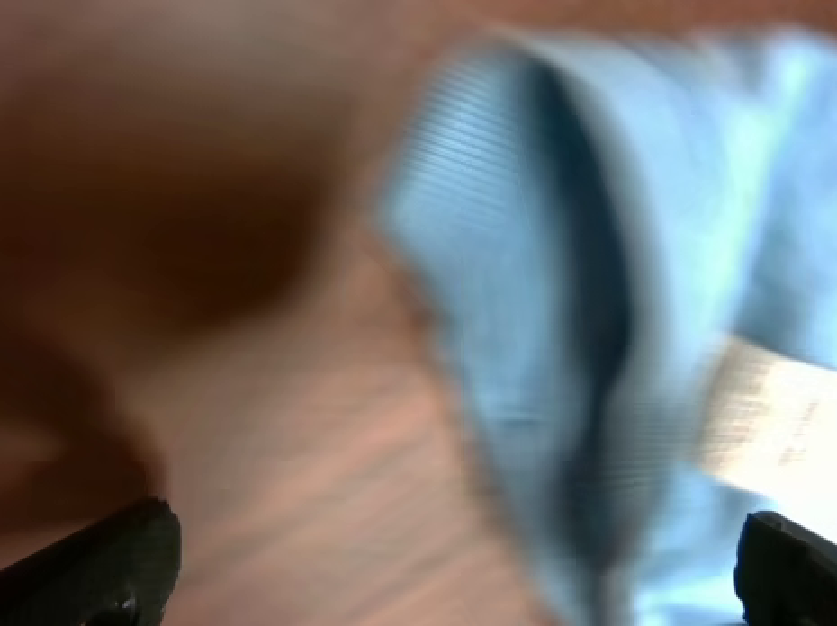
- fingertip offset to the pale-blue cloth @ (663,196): Right 1.7in, up 1.7in and forward 2.0in
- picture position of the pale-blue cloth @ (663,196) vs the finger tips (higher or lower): Higher
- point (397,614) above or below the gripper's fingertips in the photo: Below
